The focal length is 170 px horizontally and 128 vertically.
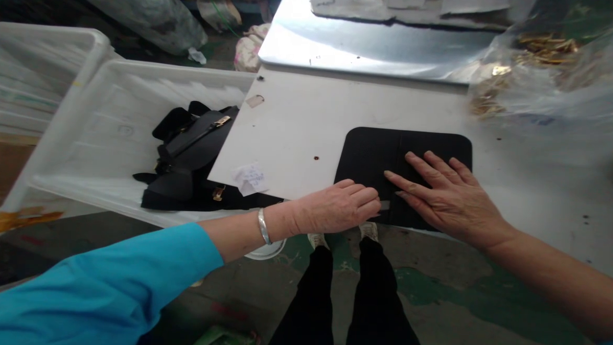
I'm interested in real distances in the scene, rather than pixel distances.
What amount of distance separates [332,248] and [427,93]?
3.514 feet

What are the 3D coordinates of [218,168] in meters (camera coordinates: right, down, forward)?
(-0.156, -0.011, 0.303)

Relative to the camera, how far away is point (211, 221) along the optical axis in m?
0.199

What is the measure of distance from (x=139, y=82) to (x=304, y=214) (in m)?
0.751

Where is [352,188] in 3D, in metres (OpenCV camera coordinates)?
(0.062, 0.029, 0.222)

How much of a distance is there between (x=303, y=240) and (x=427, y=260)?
69.5cm

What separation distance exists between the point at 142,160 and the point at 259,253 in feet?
2.175

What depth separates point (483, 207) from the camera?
0.197m

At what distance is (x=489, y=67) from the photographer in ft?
0.786

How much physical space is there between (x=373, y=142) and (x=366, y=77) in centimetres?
15.7

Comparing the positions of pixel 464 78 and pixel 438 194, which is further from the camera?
pixel 464 78

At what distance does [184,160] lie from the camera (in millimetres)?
423

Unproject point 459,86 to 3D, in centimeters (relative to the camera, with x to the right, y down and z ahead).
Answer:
(24.8, -18.6, 25.4)

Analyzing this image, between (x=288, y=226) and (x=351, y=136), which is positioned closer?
(x=288, y=226)

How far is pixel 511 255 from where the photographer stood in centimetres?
16.8

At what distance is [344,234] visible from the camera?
1.024 metres

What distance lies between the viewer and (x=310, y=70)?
30.6cm

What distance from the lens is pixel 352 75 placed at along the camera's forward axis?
28.8cm

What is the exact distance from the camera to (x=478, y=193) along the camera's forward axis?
0.205 metres

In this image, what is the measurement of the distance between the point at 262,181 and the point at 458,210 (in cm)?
27.3
